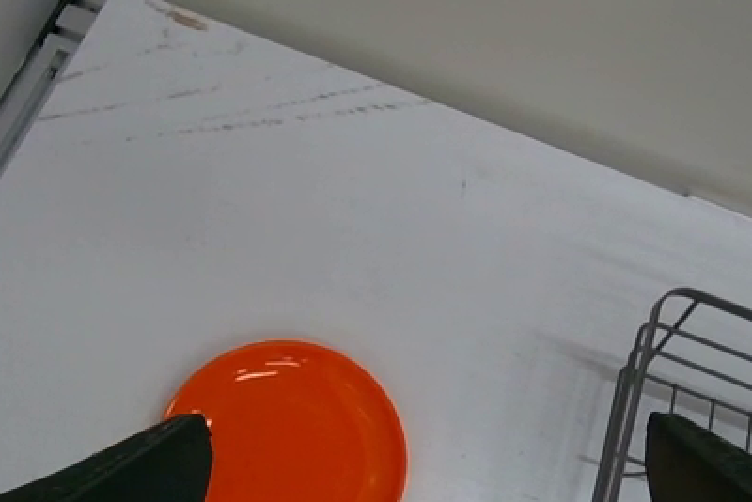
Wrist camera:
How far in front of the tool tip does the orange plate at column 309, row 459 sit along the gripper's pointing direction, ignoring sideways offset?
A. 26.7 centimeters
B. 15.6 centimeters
B
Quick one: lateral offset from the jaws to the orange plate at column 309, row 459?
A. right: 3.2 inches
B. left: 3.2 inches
B
